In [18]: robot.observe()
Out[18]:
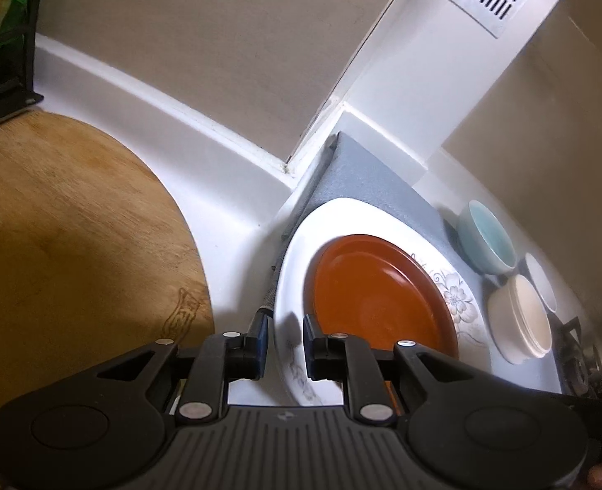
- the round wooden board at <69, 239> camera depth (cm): 13.8
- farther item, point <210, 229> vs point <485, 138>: point <485, 138>
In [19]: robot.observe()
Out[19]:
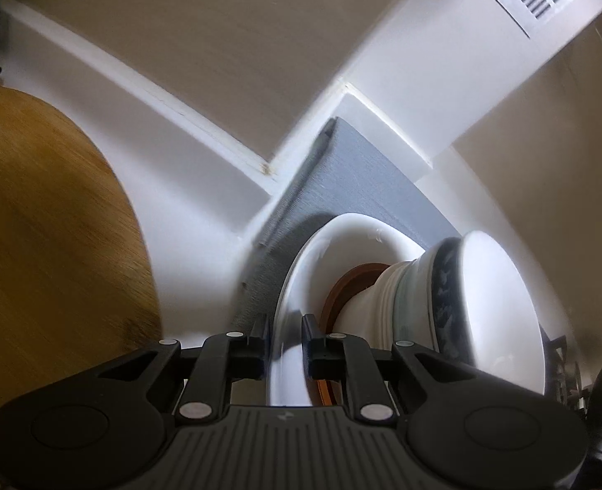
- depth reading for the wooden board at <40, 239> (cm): 11.9
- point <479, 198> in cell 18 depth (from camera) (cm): 53.2
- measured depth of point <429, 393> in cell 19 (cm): 6.4
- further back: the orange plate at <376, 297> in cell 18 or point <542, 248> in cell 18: point <542, 248> in cell 18
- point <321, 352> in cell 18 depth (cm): 10.4
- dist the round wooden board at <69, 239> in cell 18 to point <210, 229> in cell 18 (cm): 10.2
